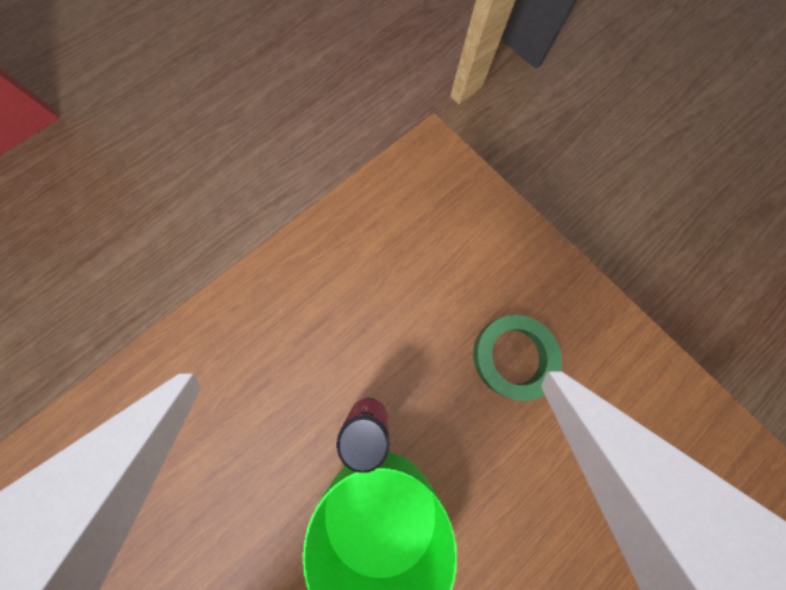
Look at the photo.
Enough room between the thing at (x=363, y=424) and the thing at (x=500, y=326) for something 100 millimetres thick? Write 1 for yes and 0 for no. 1
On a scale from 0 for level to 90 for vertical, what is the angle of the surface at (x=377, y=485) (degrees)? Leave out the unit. 0
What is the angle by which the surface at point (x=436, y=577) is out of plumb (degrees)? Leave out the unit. 4
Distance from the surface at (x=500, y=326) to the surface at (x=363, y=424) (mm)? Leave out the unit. 239
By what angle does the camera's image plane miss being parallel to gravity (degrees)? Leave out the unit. 79
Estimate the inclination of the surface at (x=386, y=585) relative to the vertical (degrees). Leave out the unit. 7
